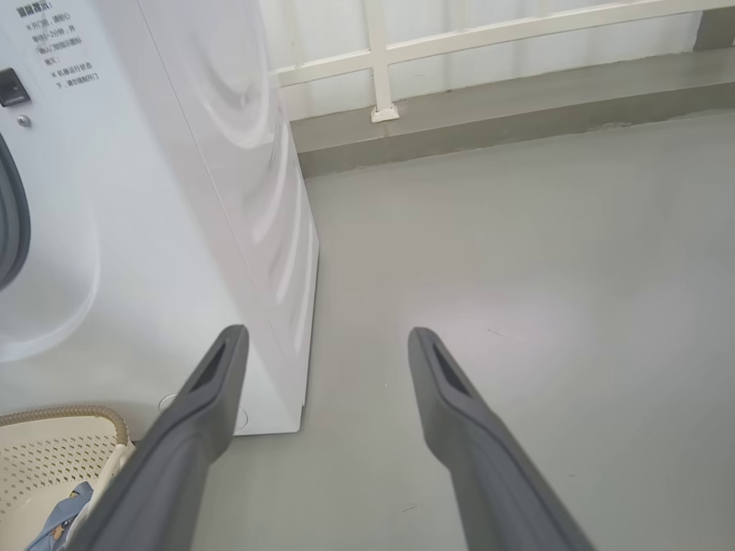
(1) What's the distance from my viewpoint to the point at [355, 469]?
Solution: roughly 0.479 metres
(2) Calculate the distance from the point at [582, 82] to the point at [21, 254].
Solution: roughly 1.230 metres
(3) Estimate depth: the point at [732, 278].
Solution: roughly 0.617 metres
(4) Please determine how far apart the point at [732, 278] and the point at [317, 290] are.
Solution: roughly 0.608 metres
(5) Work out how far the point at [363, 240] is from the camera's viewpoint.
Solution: roughly 0.825 metres
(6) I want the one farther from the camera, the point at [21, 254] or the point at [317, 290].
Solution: the point at [317, 290]
